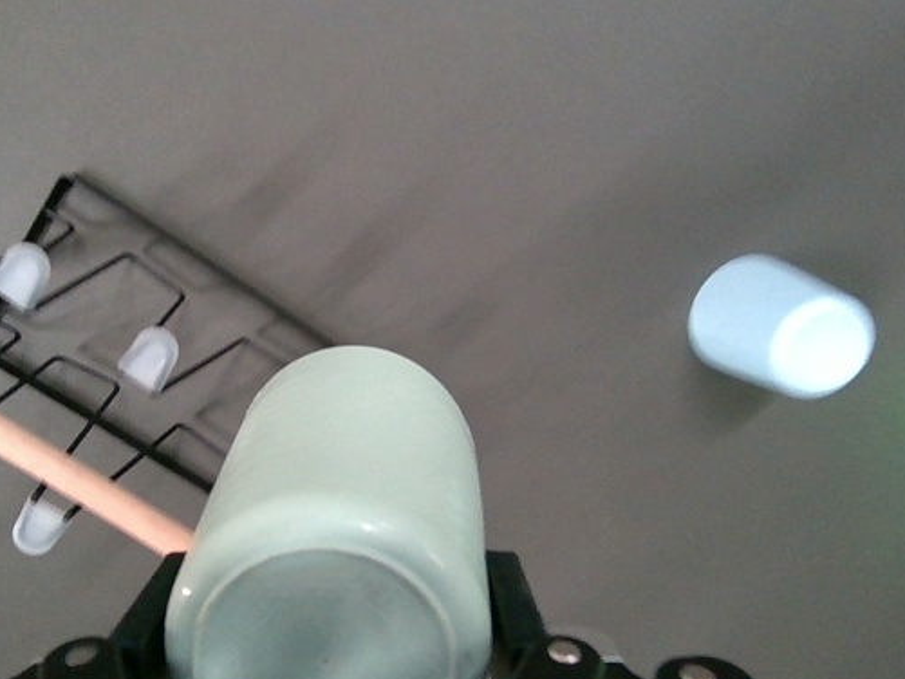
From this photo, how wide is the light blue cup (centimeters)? Edge to edge, the light blue cup spans 10.3 cm.
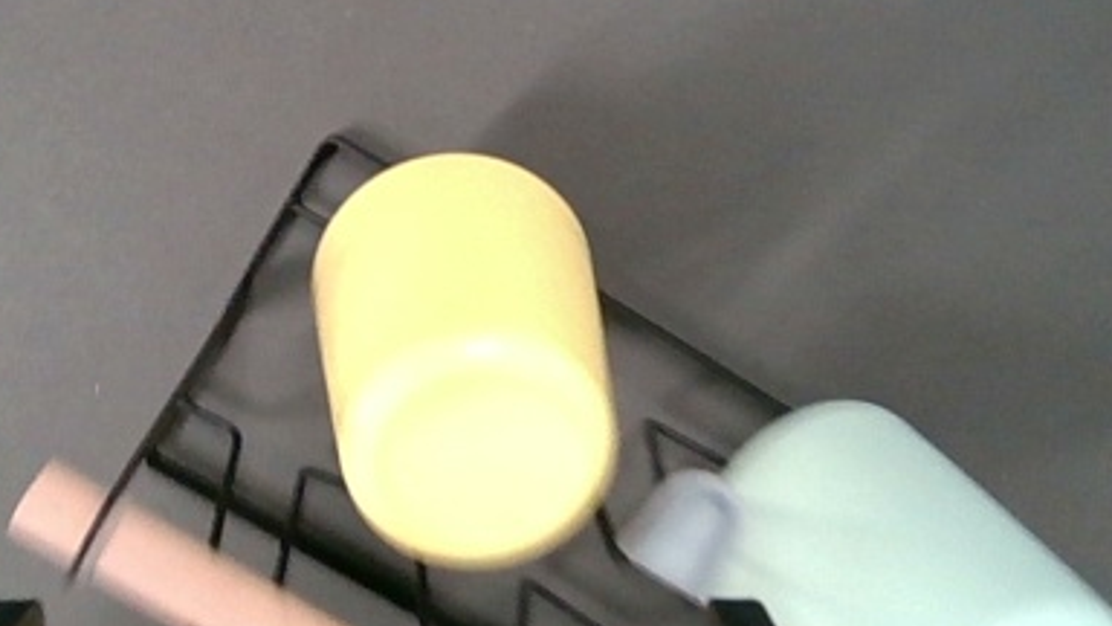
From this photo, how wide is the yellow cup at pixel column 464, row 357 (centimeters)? Edge to edge, the yellow cup at pixel column 464, row 357 spans 6.0 cm.
